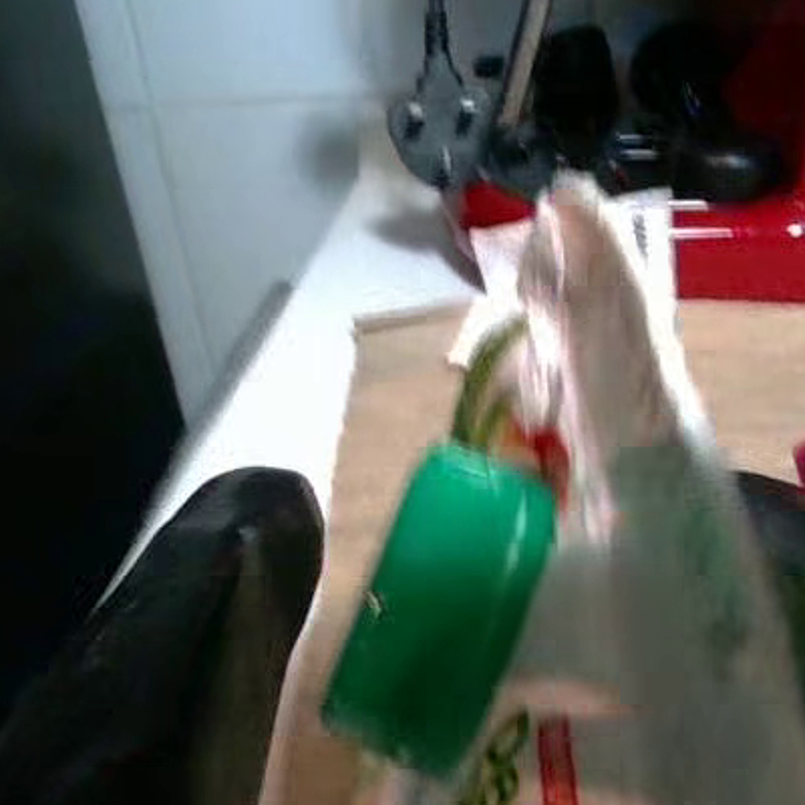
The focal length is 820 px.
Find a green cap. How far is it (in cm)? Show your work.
Location: (423, 661)
Edge pixels: (385, 756), (500, 466)
Apparent size = sqrt((500 - 385)^2 + (756 - 466)^2) = 312 px
Actual size: about 3.7 cm
Depth = focal length * actual size / apparent size = 820 * 3.7 / 312 = 9.7 cm
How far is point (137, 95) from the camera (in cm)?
47.4
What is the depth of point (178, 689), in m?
0.061
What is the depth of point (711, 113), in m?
0.364
